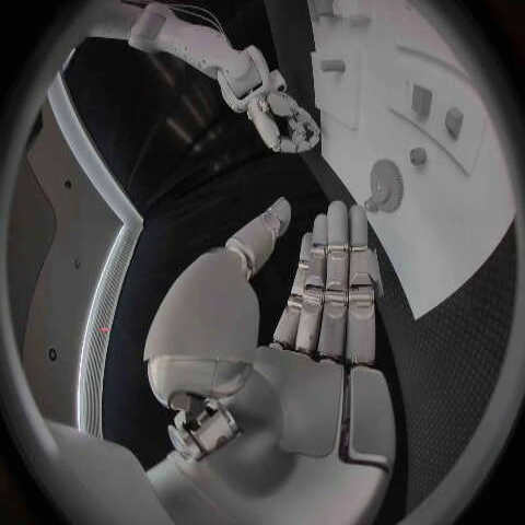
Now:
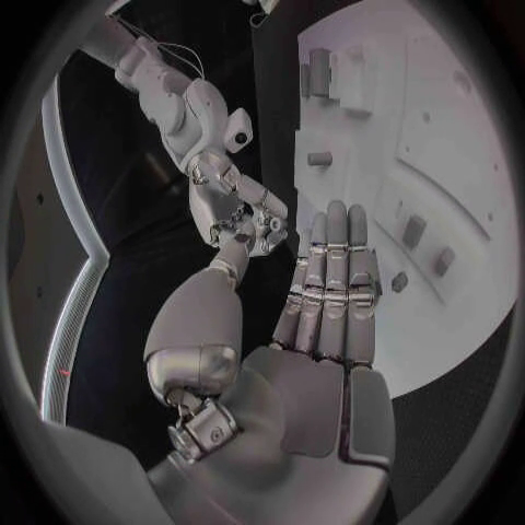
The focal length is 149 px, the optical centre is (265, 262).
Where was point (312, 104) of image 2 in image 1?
[322, 26]
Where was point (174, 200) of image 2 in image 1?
[199, 158]
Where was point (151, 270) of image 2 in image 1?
[183, 226]
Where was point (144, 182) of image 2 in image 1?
[169, 144]
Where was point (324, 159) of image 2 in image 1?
[337, 66]
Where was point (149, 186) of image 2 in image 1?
[174, 147]
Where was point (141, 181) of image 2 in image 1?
[165, 144]
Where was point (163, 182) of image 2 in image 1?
[185, 143]
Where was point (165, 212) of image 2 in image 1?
[192, 170]
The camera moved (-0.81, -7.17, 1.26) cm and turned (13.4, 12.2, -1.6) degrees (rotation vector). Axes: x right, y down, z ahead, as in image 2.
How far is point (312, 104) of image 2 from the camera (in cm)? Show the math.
In image 1: (322, 26)
Lens distortion: too large to triangulate
Depth by eye ≈ 19.7 cm
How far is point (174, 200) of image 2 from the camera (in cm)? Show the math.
In image 1: (199, 158)
Lens distortion: too large to triangulate
Depth by eye ≈ 108.7 cm
